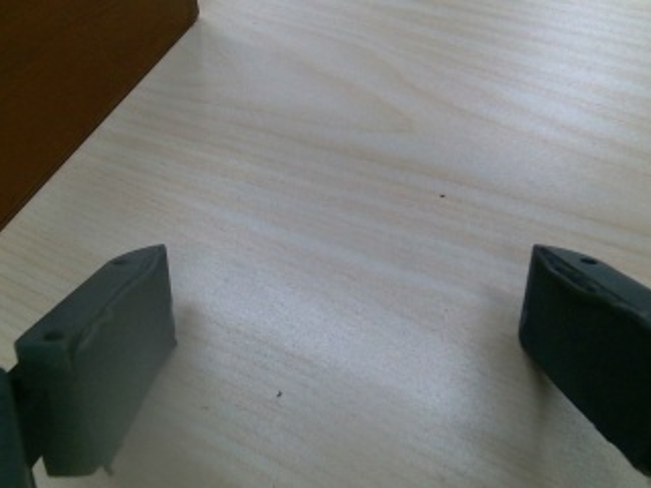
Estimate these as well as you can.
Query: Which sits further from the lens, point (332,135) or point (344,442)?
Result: point (332,135)
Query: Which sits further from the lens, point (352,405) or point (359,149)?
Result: point (359,149)
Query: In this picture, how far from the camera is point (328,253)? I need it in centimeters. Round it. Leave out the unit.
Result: 11
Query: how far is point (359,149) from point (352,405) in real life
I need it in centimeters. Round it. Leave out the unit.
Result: 7
